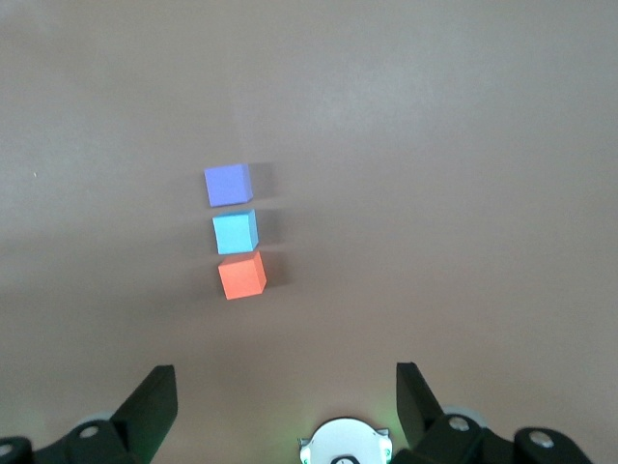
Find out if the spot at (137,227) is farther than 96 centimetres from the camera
no
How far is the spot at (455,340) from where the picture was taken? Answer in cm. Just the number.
71.2
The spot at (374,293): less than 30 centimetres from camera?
no
